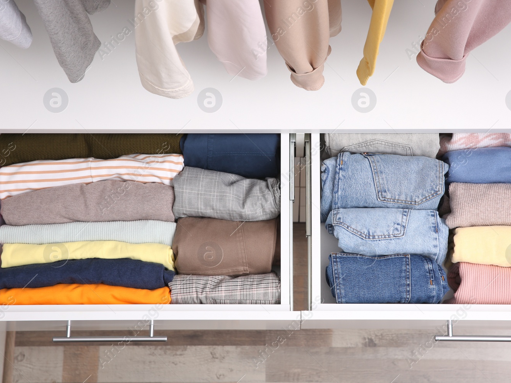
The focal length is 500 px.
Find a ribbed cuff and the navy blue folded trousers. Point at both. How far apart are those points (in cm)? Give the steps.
Ribbed cuff: pixel (441, 66), depth ≈ 60.3 cm
Navy blue folded trousers: pixel (86, 274), depth ≈ 75.4 cm
Offset in the image plane ≈ 56.1 cm
Depth offset = 75.4 - 60.3 = 15.1 cm
Distance = √(offset in the image plane² + depth offset²) = √(56.1² + 15.1²) = 58.1 cm
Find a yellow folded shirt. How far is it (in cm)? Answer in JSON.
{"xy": [86, 252], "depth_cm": 77.3}
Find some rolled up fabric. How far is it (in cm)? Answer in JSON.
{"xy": [81, 144], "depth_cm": 80.8}
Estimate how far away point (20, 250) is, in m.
0.774
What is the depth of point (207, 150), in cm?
80.4
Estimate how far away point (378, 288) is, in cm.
75.1
